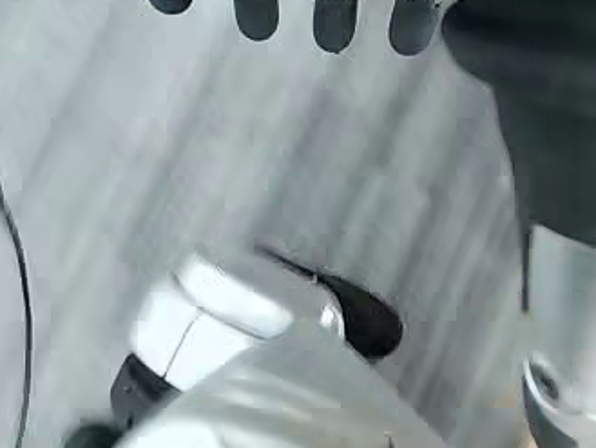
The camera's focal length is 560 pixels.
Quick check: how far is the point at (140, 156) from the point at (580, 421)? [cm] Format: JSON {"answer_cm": 58.2}
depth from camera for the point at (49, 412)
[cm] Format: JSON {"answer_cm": 61.5}
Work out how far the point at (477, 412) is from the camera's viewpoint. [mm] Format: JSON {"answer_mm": 679}
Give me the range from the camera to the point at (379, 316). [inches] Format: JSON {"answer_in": 23.7}
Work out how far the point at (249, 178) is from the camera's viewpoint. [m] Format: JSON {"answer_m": 0.633}
